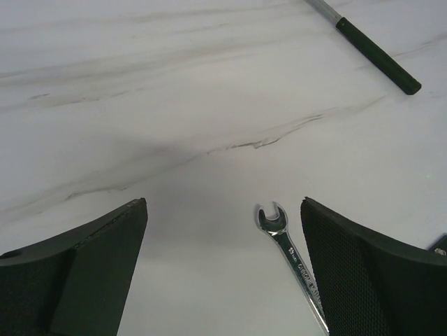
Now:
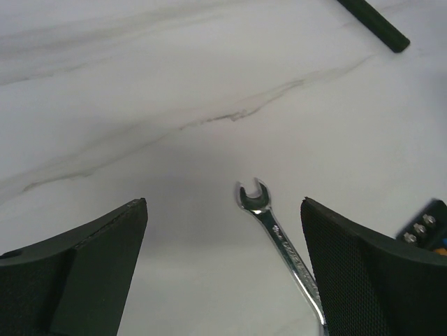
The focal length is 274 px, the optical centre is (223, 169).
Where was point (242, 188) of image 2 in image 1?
[261, 210]
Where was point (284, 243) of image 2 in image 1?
[299, 265]
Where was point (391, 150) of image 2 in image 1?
[403, 184]
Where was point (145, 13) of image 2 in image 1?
[182, 50]
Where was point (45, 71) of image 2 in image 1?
[93, 95]
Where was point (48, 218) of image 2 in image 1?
hidden
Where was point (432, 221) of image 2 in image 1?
[443, 254]
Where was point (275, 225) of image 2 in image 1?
[291, 247]
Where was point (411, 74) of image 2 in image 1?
[423, 114]
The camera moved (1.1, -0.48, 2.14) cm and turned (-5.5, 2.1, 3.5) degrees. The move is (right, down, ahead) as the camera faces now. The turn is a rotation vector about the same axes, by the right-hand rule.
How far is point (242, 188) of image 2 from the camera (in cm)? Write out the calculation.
In image 1: (261, 210)
Lens distortion: small
Without the rotation = (261, 210) rotated by (5.5, -2.1, -3.5) degrees = (252, 181)
Disparity in x = 252 - 242 = 10 px
Pixels from centre = 252 - 223 = 29 px
Depth = (focal length * move right - pixels from centre * move ahead) / disparity = (274 * 1.1 - 29 * 2.14) / 10 = (301.4 - 62.06) / 10 = 239.34 / 10 = 23.9 cm
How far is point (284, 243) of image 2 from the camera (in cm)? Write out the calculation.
In image 1: (299, 265)
Lens distortion: small
Without the rotation = (299, 265) rotated by (5.5, -2.1, -3.5) degrees = (291, 231)
Disparity in y = 231 - 243 = -12 px
Pixels from centre = 231 - 169 = 62 px
Depth = (focal length * move down - pixels from centre * move ahead) / disparity = (274 * (-0.48) - 62 * 2.14) / (-12) = (-131.52 - 132.68) / (-12) = -264.2 / (-12) = 22.0 cm
